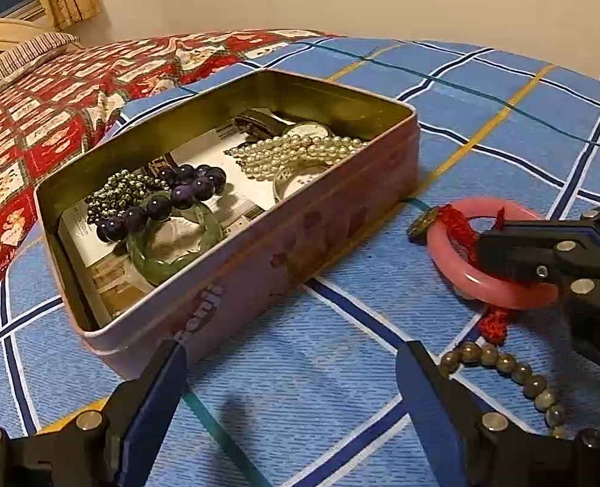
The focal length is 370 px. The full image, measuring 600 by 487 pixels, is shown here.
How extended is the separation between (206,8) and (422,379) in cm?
222.1

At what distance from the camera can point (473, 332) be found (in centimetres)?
14.2

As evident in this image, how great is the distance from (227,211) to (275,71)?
0.126 meters

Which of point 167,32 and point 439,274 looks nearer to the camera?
point 439,274

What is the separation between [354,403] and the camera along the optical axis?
0.428ft

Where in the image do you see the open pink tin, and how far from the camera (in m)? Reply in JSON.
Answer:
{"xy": [261, 256], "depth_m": 0.149}

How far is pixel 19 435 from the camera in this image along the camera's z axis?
12.0 cm

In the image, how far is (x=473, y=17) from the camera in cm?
99.6

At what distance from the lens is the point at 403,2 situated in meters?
1.122

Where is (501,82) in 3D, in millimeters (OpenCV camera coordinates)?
(190, -152, 287)

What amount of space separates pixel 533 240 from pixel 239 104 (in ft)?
0.782

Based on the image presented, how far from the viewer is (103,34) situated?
71.33 inches

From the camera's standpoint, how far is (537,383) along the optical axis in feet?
0.375

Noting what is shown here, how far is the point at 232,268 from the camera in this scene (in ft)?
0.462

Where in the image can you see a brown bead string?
(504, 370)

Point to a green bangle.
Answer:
(143,257)

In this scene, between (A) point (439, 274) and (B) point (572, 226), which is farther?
(A) point (439, 274)

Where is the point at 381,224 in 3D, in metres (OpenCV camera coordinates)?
(0.044, -0.010, 0.198)

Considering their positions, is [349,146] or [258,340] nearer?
[258,340]
